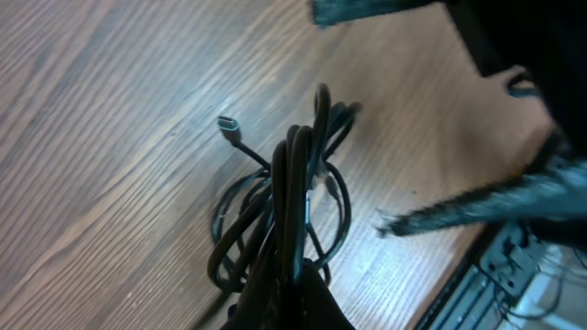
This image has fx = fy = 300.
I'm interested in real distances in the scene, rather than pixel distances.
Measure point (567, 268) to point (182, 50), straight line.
approx. 20.5 inches

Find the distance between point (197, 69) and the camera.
approx. 11.8 inches

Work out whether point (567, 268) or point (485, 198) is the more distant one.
point (567, 268)

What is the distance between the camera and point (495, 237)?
approx. 13.7 inches

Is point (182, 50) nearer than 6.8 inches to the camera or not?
no

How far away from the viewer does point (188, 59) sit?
approx. 11.7 inches

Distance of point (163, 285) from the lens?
approx. 11.7 inches

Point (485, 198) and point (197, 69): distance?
approx. 11.0 inches

